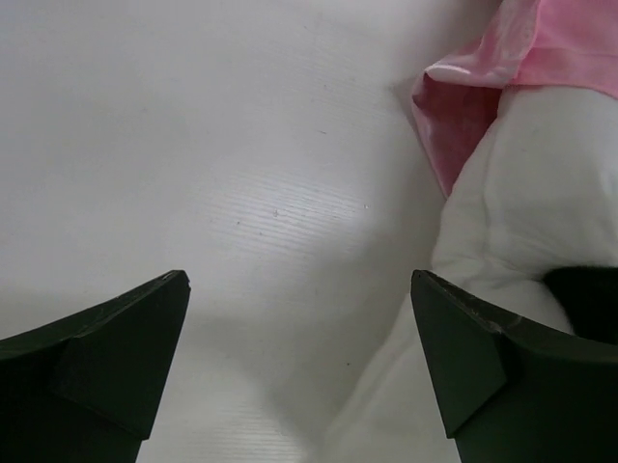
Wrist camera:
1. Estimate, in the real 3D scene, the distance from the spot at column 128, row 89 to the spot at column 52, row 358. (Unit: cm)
27
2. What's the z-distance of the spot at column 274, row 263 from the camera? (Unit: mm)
325
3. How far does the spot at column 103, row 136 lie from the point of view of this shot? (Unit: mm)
283
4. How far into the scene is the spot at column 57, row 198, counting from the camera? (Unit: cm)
27
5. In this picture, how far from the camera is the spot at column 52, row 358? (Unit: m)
0.07
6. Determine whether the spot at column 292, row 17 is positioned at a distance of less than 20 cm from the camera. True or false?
false
